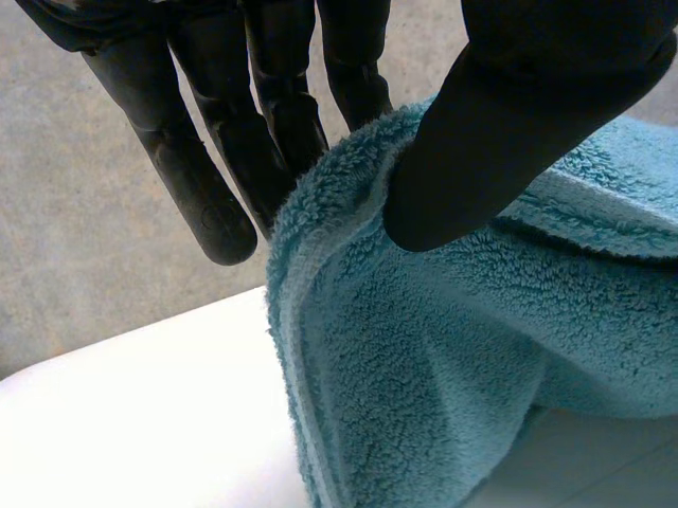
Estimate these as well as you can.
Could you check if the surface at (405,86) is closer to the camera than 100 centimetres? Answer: yep
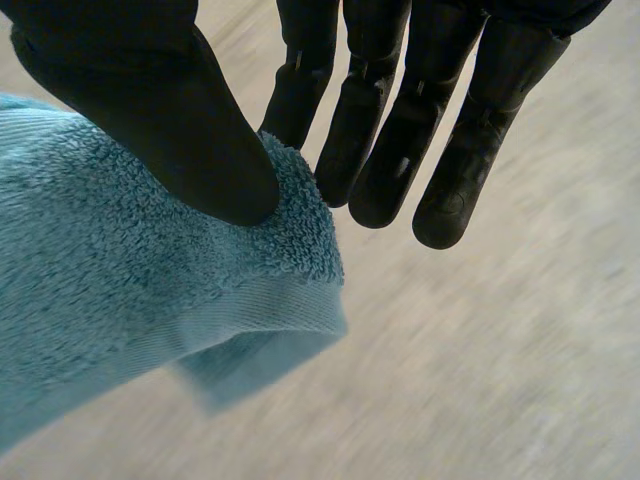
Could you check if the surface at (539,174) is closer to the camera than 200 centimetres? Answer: yep
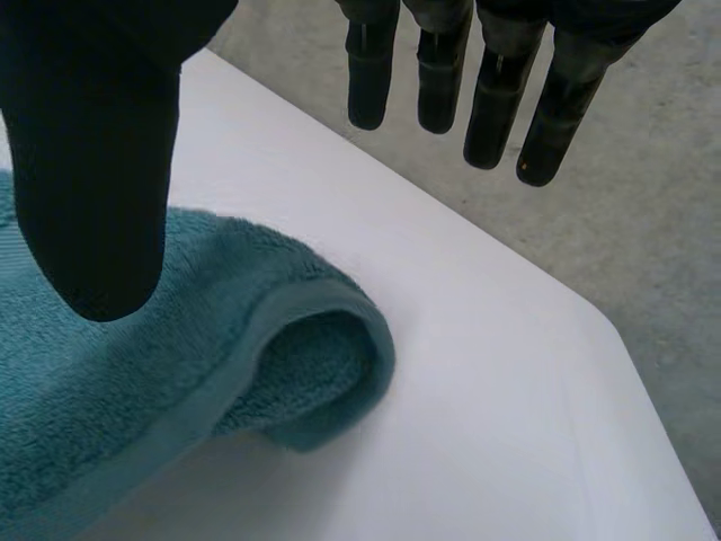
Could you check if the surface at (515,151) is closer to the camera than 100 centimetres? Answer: yep
